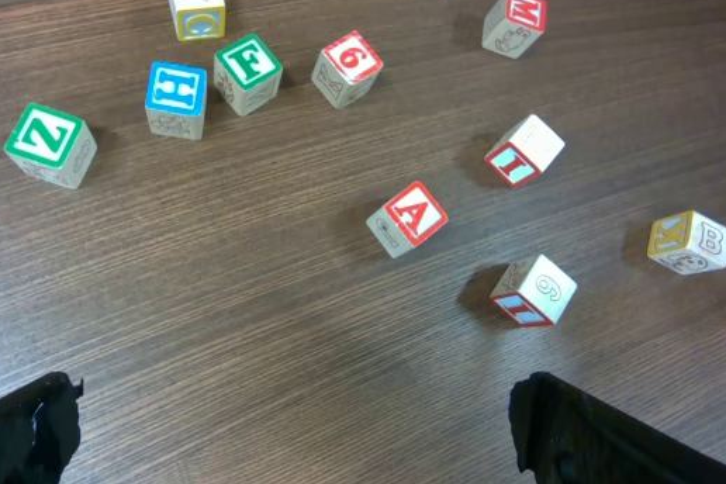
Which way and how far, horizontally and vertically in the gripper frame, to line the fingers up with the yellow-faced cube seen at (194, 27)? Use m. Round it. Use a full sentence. The sideways and vertical offset from the gripper's axis to the yellow-faced cube seen at (194, 27) is 0.07 m to the left and 0.06 m up.
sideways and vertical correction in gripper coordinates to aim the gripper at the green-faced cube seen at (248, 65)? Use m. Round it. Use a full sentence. The alignment correction needed for the green-faced cube seen at (248, 65) in the end effector's frame is 0.03 m to the left and 0.04 m up.
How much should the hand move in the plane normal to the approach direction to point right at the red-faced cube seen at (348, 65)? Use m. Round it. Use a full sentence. The alignment correction needed for the red-faced cube seen at (348, 65) in the gripper's own frame is 0.03 m to the right and 0.04 m up.
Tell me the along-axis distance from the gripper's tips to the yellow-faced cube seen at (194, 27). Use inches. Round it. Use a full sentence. Moving straight along its axis, the tool tip reaches the level of the yellow-faced cube seen at (194, 27) after 9 in.
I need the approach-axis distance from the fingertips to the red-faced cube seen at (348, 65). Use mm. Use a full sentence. To be level with the red-faced cube seen at (348, 65), the gripper must still advance 218 mm.
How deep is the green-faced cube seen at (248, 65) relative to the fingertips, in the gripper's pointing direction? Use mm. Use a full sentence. Only counting the approach direction, the green-faced cube seen at (248, 65) is forward of the fingertip plane by 203 mm.
